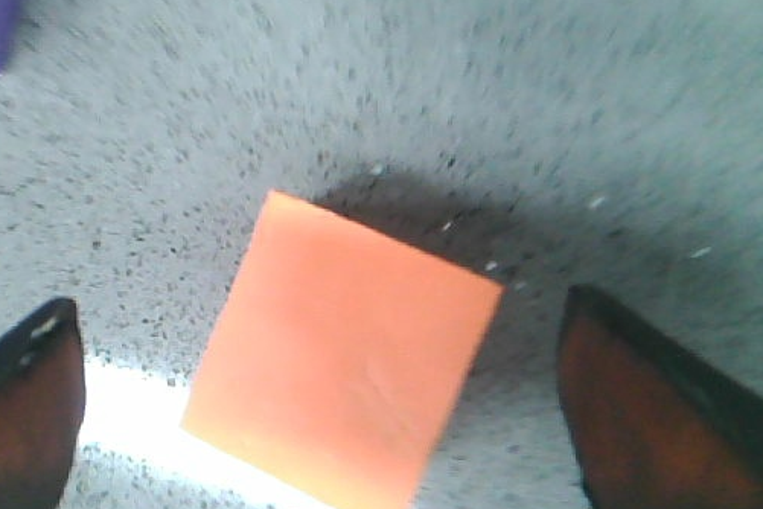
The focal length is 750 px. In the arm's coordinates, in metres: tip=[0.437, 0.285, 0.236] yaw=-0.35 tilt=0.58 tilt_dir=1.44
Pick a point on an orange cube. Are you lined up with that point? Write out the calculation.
Orange cube: at (346, 337)
Going straight down, the gripper lands at: (373, 334)
Offset right in the picture ≈ -0.006 m
Offset up in the picture ≈ -0.001 m
Picture right, in the arm's axes = (cos(yaw), sin(yaw)) = (cos(-0.35), sin(-0.35)) = (0.939, -0.343)
Picture up, in the arm's axes = (-sin(yaw), cos(yaw)) = (0.343, 0.939)
Move = offset right × picture right + offset up × picture up = -0.006 × (0.939, -0.343) + (-0.001) × (0.343, 0.939) = (-0.006, 0.001) m
Goal = tip + move = (0.437, 0.285) + (-0.006, 0.001) = (0.431, 0.286) m
Distance to move = √((-0.006)² + 0.001²) = 0.006 m
Lined up (within 0.02 m)? 0.006 < 0.02, so yes
